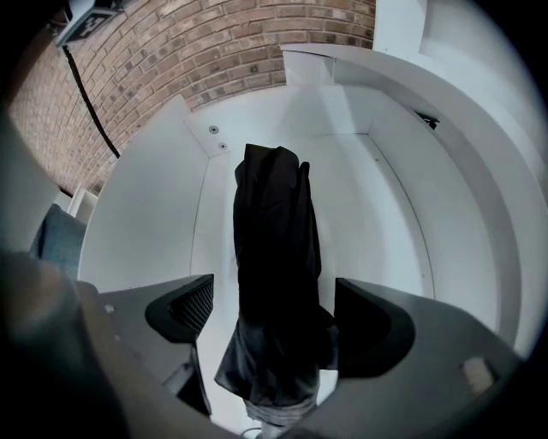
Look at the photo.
Question: Which is nearer to the camera, would you say: the open drawer located at (385, 223) or the surface at (269, 125)? Format: JSON
Answer: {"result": "open drawer located at (385, 223)"}

Question: Distance of the surface at (207, 250) from the lens? (Unit: mm) Format: JSON
Answer: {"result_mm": 142}

Question: How far back from the lens is the surface at (176, 182)? (Unit: mm) Format: JSON
Answer: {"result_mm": 134}

